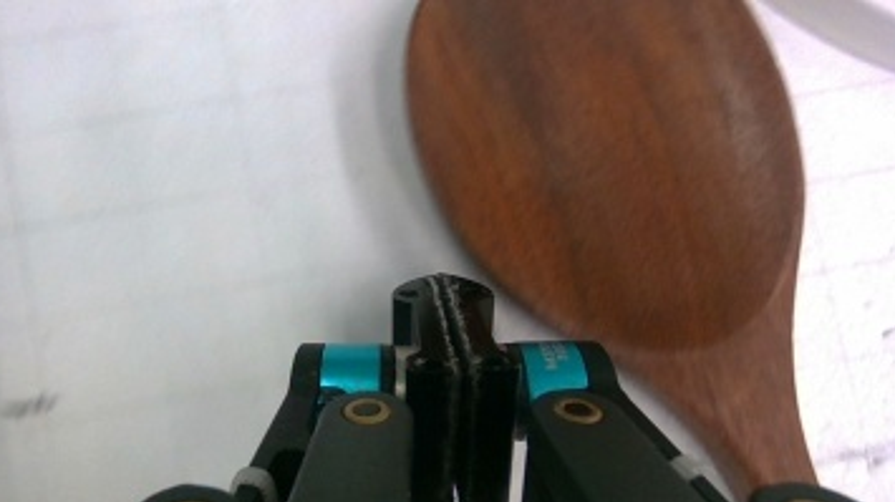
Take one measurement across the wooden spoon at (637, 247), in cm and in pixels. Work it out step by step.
Physical size ~ 7.1 cm
Edges: (472, 254), (799, 241)
Size in pixels = sqrt((799 - 472)**2 + (254 - 241)**2) = 327 px
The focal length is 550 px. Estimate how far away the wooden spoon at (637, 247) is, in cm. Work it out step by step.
Distance from the camera = focal length * physical size / size in pixels = 550 * 7.1 / 327 = 11.9 cm
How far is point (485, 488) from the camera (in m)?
0.076
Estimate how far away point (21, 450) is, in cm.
10.4
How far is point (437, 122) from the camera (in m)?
0.113
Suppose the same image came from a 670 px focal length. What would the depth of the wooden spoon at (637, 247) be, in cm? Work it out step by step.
Distance from the camera = focal length * physical size / size in pixels = 670 * 7.1 / 327 = 14.5 cm
